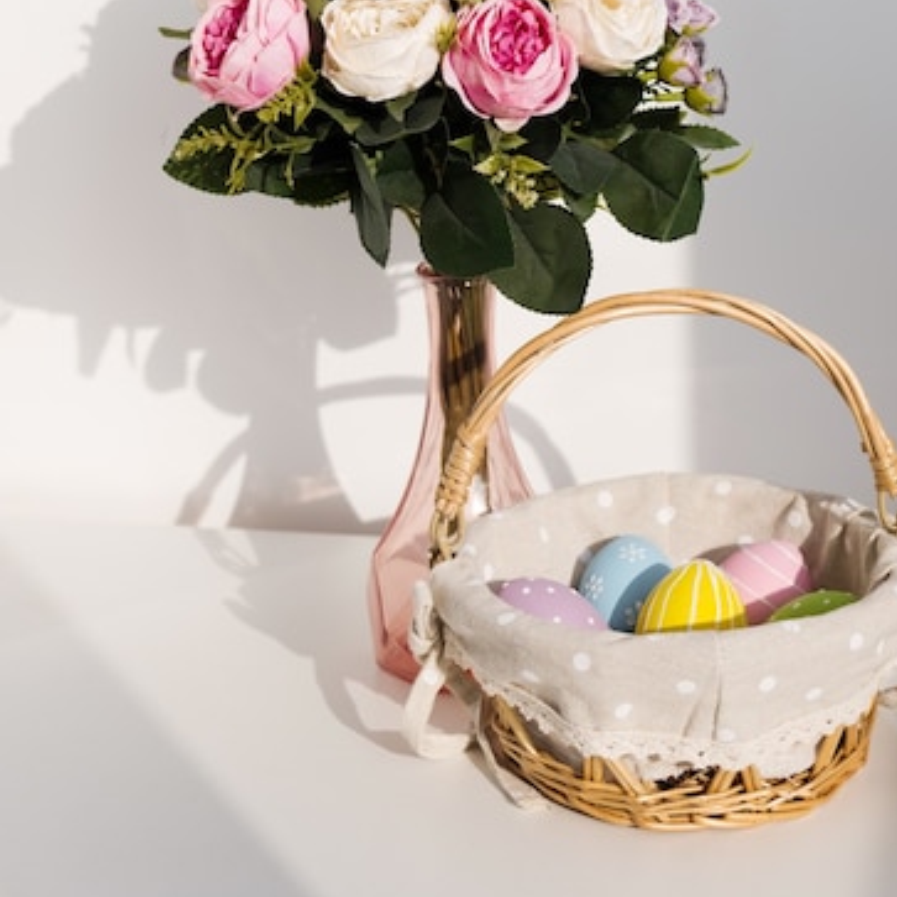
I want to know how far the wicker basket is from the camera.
Somewhere near 91.4 cm.

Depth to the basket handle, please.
Roughly 102.6 cm.

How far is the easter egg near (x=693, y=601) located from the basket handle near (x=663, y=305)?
It comes to 12.5 cm.

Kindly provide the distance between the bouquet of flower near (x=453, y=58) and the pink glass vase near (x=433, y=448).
~21.8 cm

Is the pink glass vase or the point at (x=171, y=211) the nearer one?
The pink glass vase is in front.

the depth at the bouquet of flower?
The camera is 98.3 cm from the bouquet of flower.

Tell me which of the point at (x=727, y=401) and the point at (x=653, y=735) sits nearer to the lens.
The point at (x=653, y=735), by the look of it.

